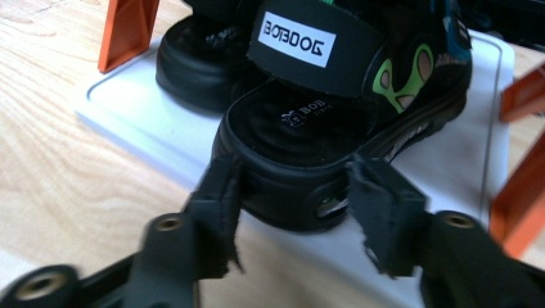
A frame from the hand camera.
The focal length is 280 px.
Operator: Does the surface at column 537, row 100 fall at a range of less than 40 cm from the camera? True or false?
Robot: true
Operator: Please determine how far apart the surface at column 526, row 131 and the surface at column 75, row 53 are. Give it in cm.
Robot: 33 cm
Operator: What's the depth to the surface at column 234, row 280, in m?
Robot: 0.12 m
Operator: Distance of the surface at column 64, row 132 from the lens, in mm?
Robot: 163 mm
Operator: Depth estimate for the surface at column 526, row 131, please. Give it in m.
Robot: 0.19 m
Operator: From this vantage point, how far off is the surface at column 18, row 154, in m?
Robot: 0.15 m
